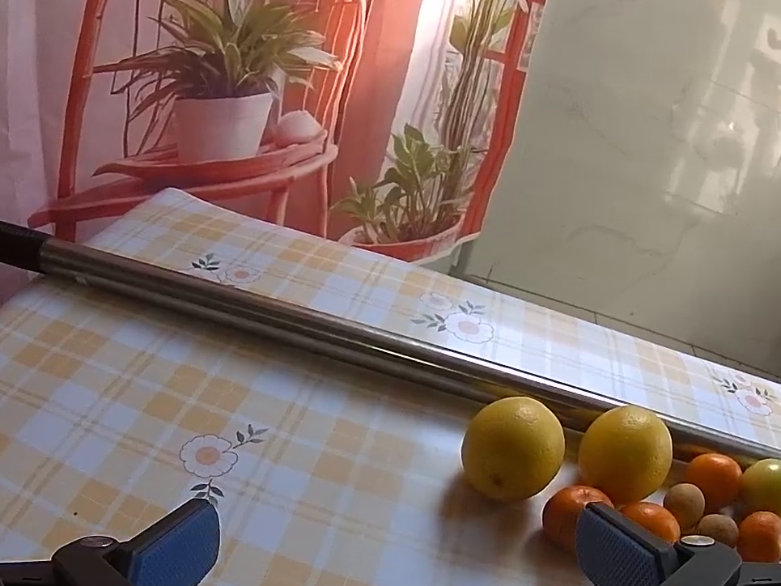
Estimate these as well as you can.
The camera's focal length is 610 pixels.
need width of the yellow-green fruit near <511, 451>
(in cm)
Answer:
5.6 cm
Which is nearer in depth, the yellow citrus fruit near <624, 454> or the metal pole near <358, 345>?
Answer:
the yellow citrus fruit
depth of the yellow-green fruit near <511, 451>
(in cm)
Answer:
30.3 cm
